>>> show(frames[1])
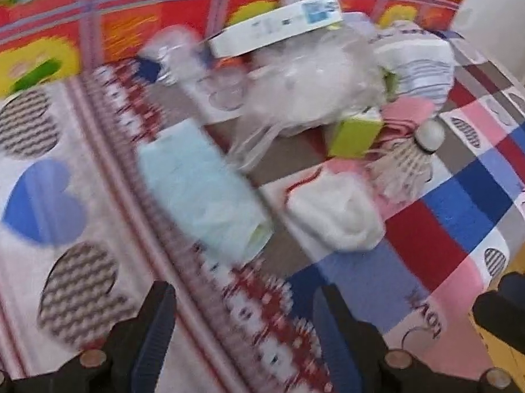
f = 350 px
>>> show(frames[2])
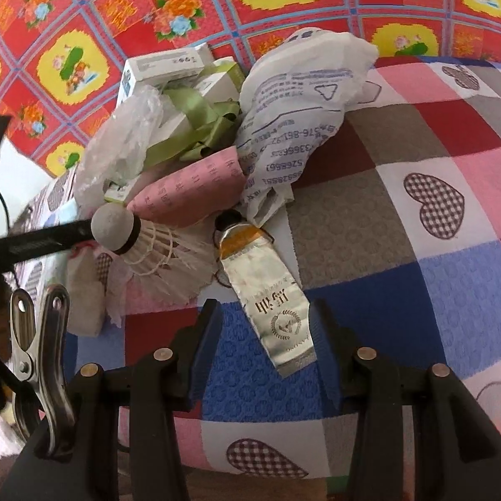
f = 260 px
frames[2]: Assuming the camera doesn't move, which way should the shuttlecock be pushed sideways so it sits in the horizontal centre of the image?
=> Right
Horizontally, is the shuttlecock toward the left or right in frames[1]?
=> Right
